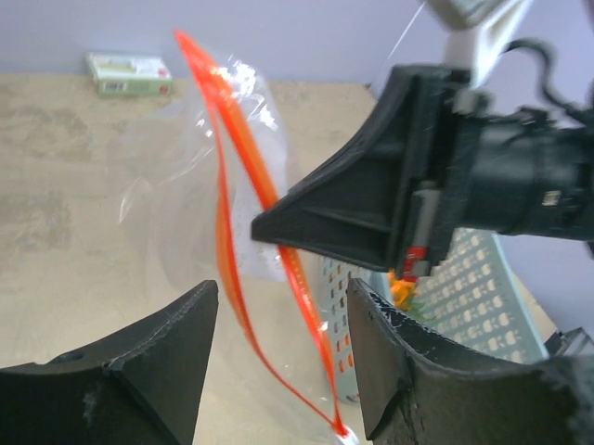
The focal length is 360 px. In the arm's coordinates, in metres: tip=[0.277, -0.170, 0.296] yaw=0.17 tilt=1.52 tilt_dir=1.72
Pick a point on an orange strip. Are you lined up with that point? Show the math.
Orange strip: at (217, 92)
Going straight down, the gripper lands at: (177, 418)
Offset right in the picture ≈ -0.043 m, after correcting for the viewing angle (in raw pixels, the point is right of the landing spot)
Offset up in the picture ≈ 0.084 m
Picture right, in the arm's axes = (cos(yaw), sin(yaw)) = (cos(0.17), sin(0.17)) = (0.986, 0.169)
Picture up, in the arm's axes = (-sin(yaw), cos(yaw)) = (-0.169, 0.986)
Move = offset right · picture right + offset up · picture up = -0.043 · (0.986, 0.169) + 0.084 · (-0.169, 0.986) = (-0.057, 0.076) m
Goal = tip + move = (0.277, -0.170) + (-0.057, 0.076) = (0.220, -0.094) m
Length of the move = √((-0.057)² + 0.076²) = 0.095 m
Lined up (within 0.02 m)? 0.095 ≥ 0.02, so no
